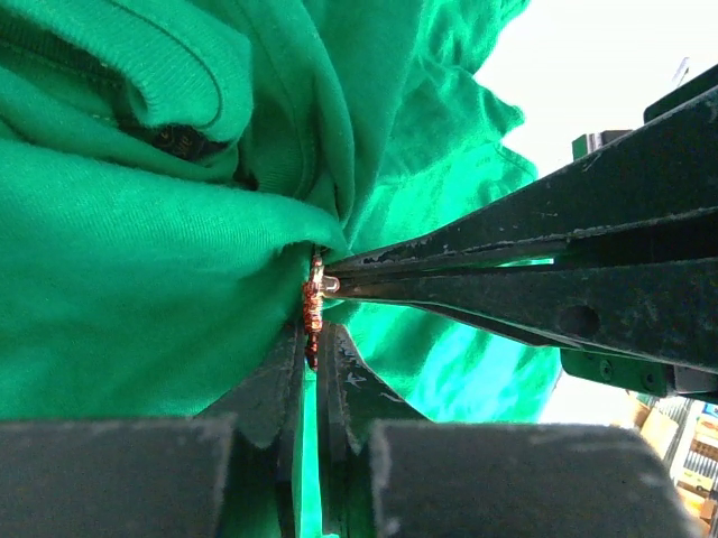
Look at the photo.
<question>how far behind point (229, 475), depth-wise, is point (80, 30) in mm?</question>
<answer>36</answer>
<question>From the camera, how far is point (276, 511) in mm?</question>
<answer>58</answer>
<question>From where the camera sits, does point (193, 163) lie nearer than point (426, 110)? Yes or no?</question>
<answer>yes</answer>
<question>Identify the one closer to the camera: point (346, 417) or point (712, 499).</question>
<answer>point (346, 417)</answer>
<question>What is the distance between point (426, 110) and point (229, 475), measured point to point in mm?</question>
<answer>181</answer>
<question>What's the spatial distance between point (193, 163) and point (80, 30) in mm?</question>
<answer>45</answer>
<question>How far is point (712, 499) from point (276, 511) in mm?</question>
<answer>4440</answer>
